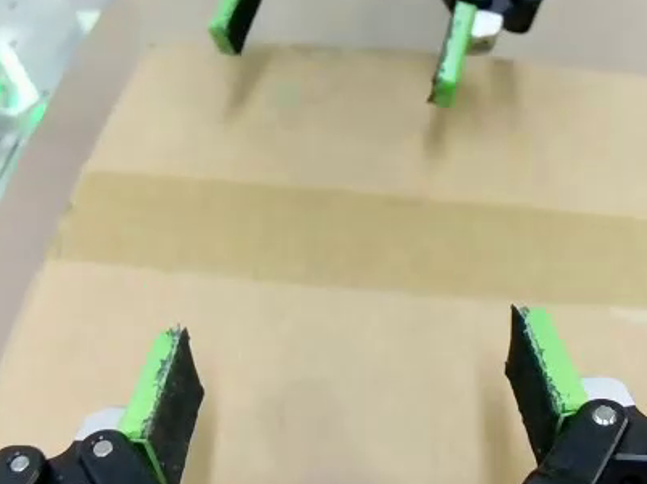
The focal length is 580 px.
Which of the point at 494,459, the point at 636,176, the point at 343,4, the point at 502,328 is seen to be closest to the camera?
the point at 494,459

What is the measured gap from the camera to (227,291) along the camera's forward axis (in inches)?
7.28

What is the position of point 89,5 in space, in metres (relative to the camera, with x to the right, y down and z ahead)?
(-0.865, -0.855, 1.914)

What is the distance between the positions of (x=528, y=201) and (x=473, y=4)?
0.079 meters

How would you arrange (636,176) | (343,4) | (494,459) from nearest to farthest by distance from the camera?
(494,459) → (636,176) → (343,4)

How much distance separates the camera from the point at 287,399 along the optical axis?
0.533 ft

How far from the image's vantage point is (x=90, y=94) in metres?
0.411

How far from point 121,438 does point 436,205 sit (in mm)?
139

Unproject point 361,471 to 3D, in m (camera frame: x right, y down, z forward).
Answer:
(0.010, 0.062, 0.150)

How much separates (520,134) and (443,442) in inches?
5.09

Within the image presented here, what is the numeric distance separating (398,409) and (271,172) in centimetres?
9.9

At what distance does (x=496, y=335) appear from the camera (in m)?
0.174

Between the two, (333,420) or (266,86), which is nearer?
(333,420)

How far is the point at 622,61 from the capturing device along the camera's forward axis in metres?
0.414

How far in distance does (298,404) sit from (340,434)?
0.048 ft

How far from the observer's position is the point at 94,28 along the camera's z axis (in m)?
0.461

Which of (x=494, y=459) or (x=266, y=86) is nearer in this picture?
(x=494, y=459)

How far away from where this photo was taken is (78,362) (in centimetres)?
16.7

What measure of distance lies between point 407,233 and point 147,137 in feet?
0.367

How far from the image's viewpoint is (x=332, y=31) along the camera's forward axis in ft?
1.447

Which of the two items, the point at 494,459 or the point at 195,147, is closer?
the point at 494,459

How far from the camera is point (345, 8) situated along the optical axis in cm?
45.9

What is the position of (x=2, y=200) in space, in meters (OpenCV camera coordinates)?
(-0.218, -0.025, 0.357)
